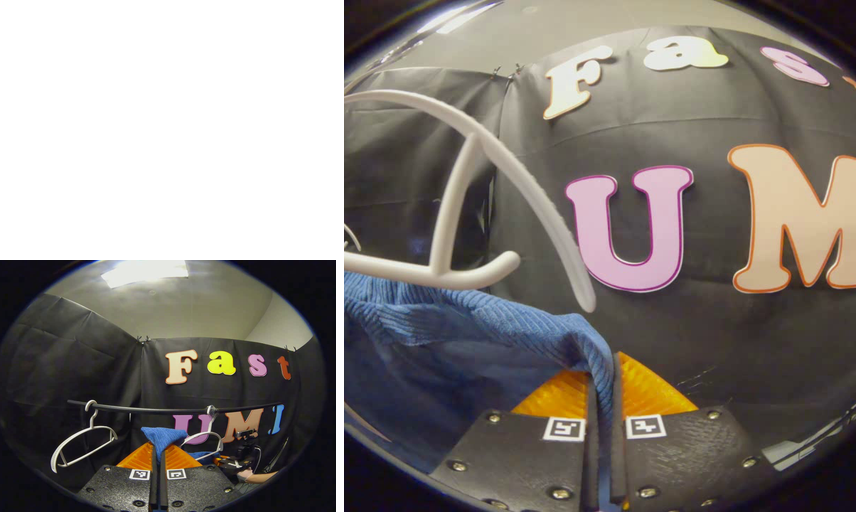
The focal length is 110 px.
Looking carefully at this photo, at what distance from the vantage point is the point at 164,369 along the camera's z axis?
923 mm

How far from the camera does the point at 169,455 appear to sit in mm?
98

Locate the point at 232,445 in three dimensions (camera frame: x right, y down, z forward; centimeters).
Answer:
(50.5, 50.6, 63.9)

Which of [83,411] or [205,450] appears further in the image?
[205,450]

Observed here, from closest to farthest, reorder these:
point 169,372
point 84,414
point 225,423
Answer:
point 84,414 → point 225,423 → point 169,372

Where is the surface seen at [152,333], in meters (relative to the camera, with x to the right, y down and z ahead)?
(-0.165, -0.675, 1.134)

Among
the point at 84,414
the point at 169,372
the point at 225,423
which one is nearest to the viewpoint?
the point at 84,414

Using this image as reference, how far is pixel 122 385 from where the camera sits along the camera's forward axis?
78.2 centimetres

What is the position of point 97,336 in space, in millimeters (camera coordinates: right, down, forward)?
(-432, -359, 536)

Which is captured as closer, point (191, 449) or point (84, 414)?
point (84, 414)

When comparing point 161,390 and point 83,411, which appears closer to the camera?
point 83,411

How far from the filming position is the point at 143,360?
1.02 m

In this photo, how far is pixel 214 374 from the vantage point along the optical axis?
2.577 ft

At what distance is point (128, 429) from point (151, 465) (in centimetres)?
88.2

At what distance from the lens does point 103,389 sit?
2.002ft

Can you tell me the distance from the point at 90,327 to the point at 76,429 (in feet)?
2.21

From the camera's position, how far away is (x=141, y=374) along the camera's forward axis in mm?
981

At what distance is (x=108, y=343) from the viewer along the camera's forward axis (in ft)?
2.08

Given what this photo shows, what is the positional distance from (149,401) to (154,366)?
341 mm

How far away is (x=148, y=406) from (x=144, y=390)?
164 mm

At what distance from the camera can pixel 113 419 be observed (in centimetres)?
68.7

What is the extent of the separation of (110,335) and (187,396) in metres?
0.76

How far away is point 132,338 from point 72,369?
2.203 feet
